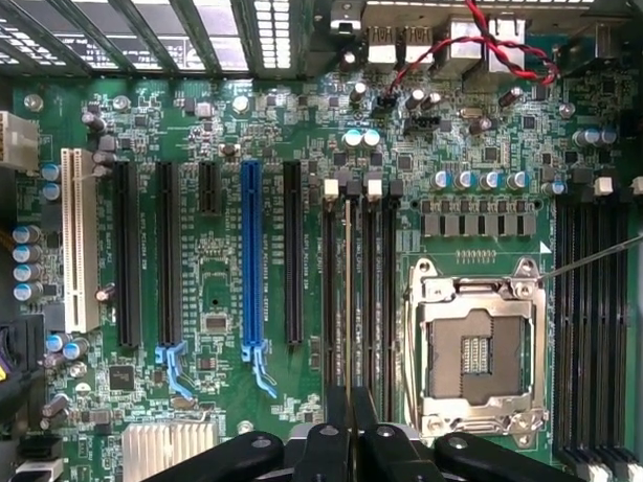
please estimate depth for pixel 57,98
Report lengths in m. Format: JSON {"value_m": 0.201}
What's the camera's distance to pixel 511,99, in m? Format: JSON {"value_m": 0.210}
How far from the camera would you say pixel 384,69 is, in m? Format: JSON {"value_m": 0.205}
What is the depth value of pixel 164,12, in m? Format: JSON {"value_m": 0.147}
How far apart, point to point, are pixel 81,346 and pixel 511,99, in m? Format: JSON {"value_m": 0.249}
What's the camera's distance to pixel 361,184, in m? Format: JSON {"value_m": 0.213}
